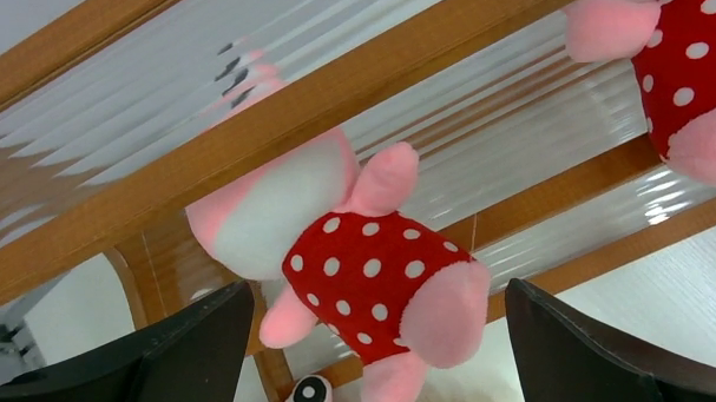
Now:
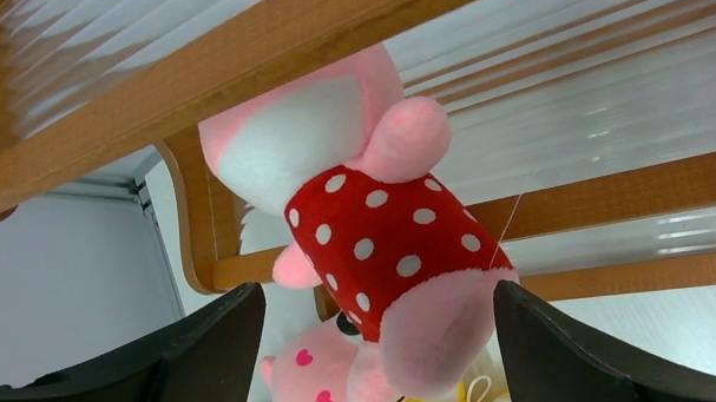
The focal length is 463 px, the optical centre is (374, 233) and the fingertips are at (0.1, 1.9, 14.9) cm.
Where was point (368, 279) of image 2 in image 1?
[382, 290]
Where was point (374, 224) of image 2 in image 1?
[375, 247]
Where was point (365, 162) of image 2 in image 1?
[353, 203]
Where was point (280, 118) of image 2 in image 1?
[278, 182]
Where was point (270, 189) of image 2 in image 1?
[269, 245]
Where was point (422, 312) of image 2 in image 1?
[438, 299]
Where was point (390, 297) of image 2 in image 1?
[406, 297]
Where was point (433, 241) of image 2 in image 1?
[426, 248]
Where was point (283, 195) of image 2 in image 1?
[282, 247]
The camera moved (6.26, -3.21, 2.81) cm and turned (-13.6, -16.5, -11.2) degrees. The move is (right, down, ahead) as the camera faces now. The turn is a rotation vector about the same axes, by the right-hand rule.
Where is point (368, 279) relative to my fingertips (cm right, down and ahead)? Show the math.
Same point in image 1: (382, 290)
Lens distortion: small
Corrected for the turn = (382, 290) rotated by (13.6, 16.5, 11.2) degrees = (519, 194)
Disparity in x = 519 − 368 = 151 px
Pixels from centre = 519 − 374 = 145 px
Depth = (focal length × move right − pixels from centre × move ahead) / disparity = (463 × 6.26 − 145 × 2.81) / 151 = (2898.38 − 407.45) / 151 = 2490.93 / 151 = 16.5 cm
Right of the camera = (x − centre x) × depth / focal length = (368 − 374) × 16.5 / 463 = -0.2 cm
Down from the camera = (y − centre y) × depth / focal length = (279 − 233) × 16.5 / 463 = 1.6 cm
From the fingertips = (right, down, depth) − fingertips = (-0.2, 1.6, 16.5) − (0.1, 1.9, 14.9) = (-0.3, -0.3, 1.6) cm
Between the fingers? maybe
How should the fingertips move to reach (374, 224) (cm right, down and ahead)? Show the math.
Same point in image 1: (375, 247)
Lens distortion: small
Corrected for the turn = (375, 247) rotated by (13.6, 16.5, 11.2) degrees = (522, 147)
Disparity in x = 522 − 374 = 148 px
Pixels from centre = 522 − 374 = 148 px
Depth = (focal length × move right − pixels from centre × move ahead) / disparity = (463 × 6.26 − 148 × 2.81) / 148 = (2898.38 − 415.88) / 148 = 2482.5 / 148 = 16.8 cm
Right of the camera = (x − centre x) × depth / focal length = (374 − 374) × 16.8 / 463 = 0.0 cm
Down from the camera = (y − centre y) × depth / focal length = (224 − 233) × 16.8 / 463 = -0.3 cm
From the fingertips = (right, down, depth) − fingertips = (0.0, -0.3, 16.8) − (0.1, 1.9, 14.9) = (-0.1, -2.2, 1.9) cm
Between the fingers? no
